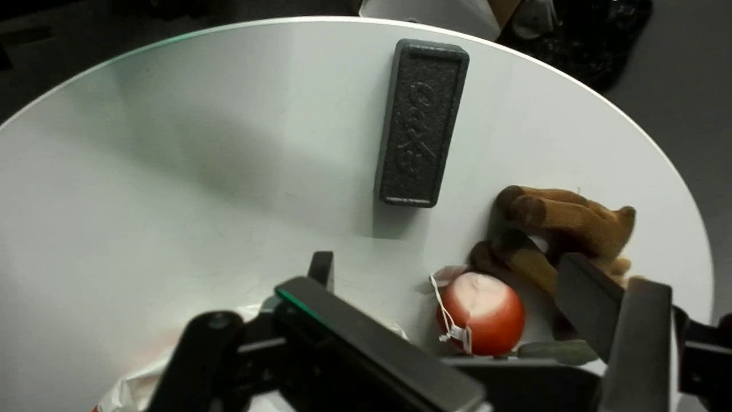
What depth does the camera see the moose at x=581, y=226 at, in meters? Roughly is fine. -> 0.35 meters
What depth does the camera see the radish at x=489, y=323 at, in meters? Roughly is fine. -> 0.37 meters
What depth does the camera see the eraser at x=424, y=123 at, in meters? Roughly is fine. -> 0.33 meters
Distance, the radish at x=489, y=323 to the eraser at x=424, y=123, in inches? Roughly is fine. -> 7 inches
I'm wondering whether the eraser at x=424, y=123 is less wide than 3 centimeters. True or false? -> false
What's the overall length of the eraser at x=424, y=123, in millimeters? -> 131 millimeters
